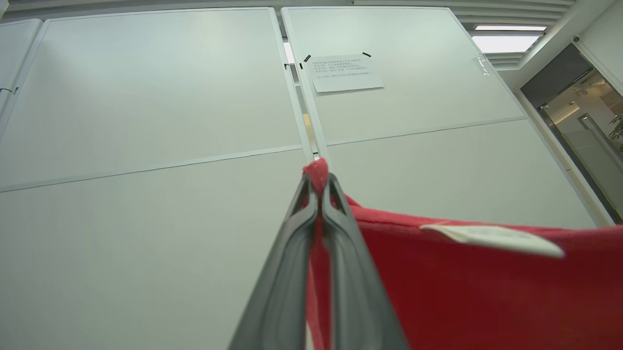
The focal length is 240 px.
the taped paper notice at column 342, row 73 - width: 13.3 centimeters
